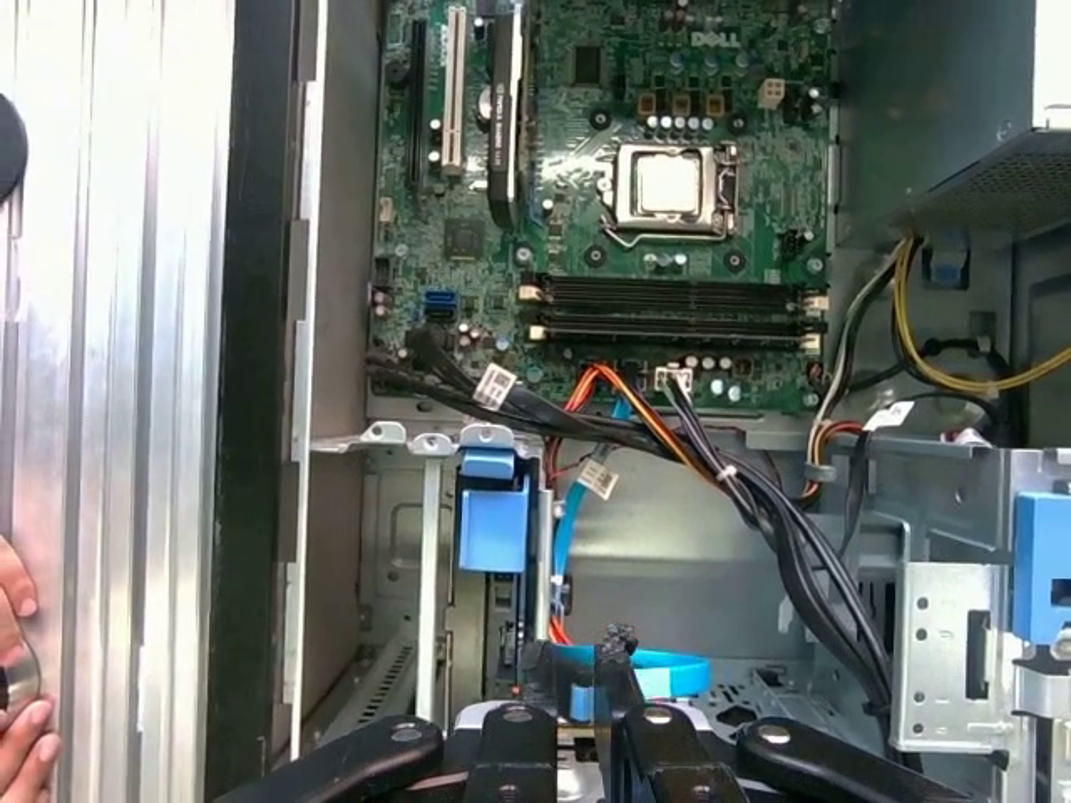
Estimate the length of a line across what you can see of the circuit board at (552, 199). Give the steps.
Actual span ≈ 24.2 cm
Endpoints: (379, 195), (825, 207)
Span in pixels = sqrt((825 - 379)^2 + (207 - 195)^2) = 446 px
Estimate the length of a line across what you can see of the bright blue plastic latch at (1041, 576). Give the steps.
Actual span ≈ 4.6 cm
Endpoints: (1041, 494), (1041, 643)
Span in pixels = 643 - 494 = 149 px
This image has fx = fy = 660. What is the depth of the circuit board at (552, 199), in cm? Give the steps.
Distance = focal length * actual span / span in pixels = 660 * 24.2 / 446 = 35.8 cm
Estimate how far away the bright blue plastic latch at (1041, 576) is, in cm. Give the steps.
Distance = focal length * actual span / span in pixels = 660 * 4.6 / 149 = 20.4 cm
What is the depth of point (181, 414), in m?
0.38
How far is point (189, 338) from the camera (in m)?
0.38
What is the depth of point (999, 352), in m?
0.36
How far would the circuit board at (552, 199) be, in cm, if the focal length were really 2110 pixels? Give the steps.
Distance = focal length * actual span / span in pixels = 2110 * 24.2 / 446 = 114.5 cm
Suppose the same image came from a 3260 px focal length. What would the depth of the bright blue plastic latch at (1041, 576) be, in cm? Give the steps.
Distance = focal length * actual span / span in pixels = 3260 * 4.6 / 149 = 100.6 cm
